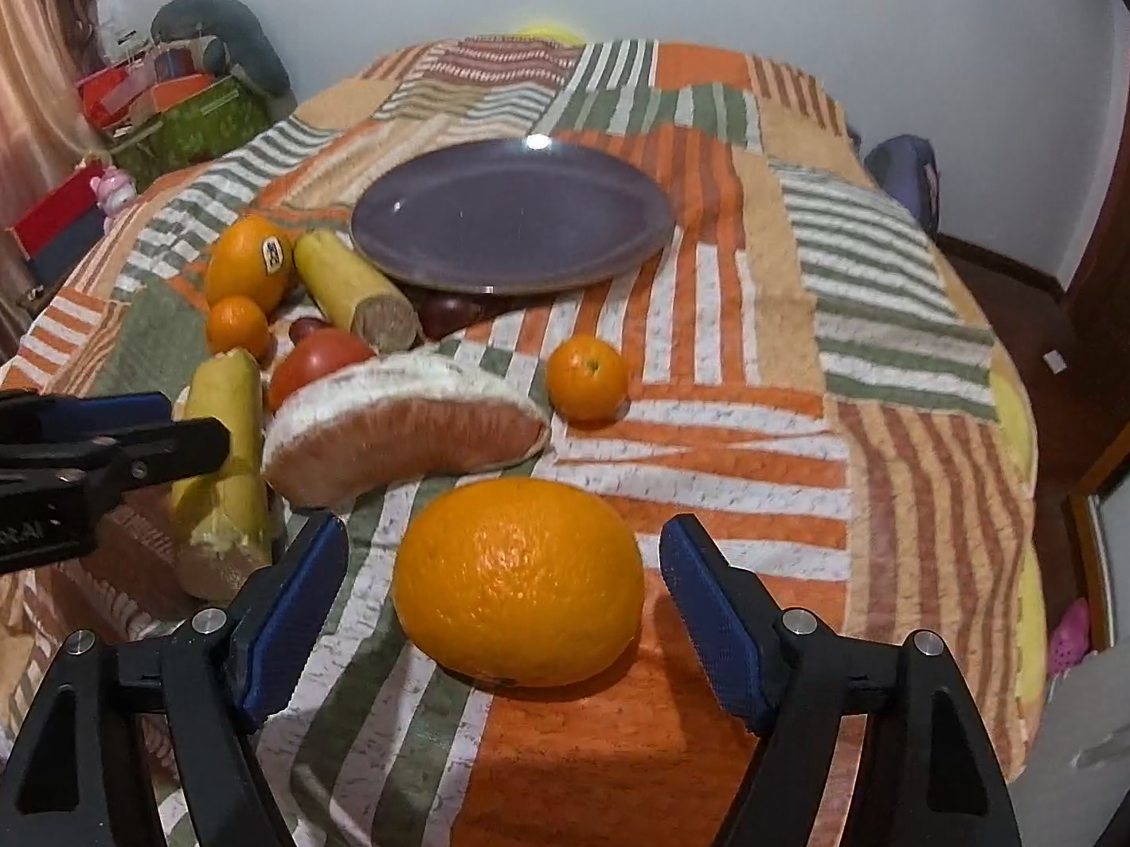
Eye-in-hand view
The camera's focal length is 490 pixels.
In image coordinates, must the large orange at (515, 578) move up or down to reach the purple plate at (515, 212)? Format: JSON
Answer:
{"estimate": "up"}
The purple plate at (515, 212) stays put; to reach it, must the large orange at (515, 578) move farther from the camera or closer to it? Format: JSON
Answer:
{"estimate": "farther"}
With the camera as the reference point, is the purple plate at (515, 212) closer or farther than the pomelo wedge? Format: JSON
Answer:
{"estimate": "farther"}
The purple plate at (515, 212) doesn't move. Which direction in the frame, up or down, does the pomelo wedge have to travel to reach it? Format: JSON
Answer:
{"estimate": "up"}
